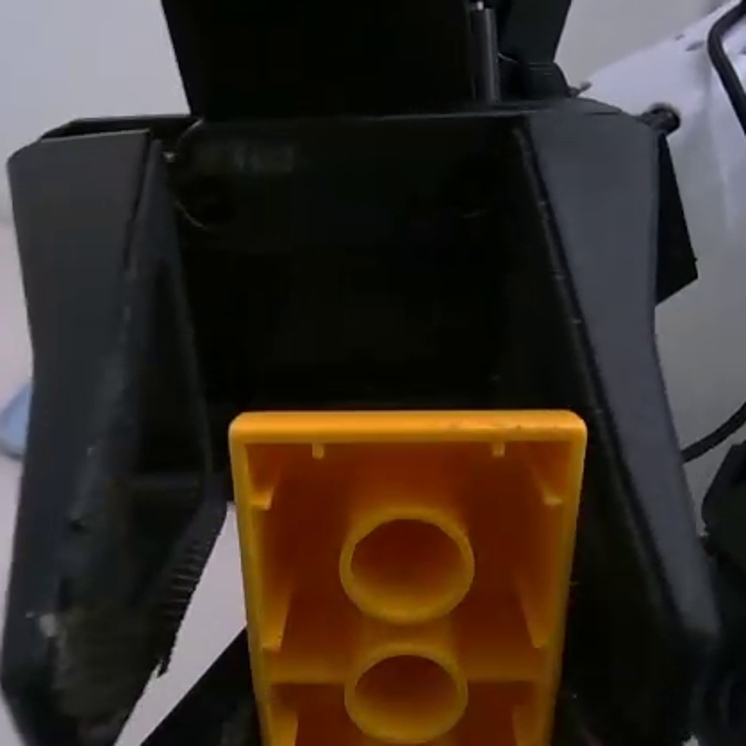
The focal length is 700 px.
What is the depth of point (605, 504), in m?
0.067
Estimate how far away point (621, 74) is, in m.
0.254
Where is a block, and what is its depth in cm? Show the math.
Pixel: (406, 630)
Edges: (248, 614), (564, 614)
Apparent size = 564 - 248 = 316 px
Actual size ≈ 3.2 cm
Depth = focal length × actual size / apparent size = 700 × 3.2 / 316 = 7.1 cm
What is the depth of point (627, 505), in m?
0.063
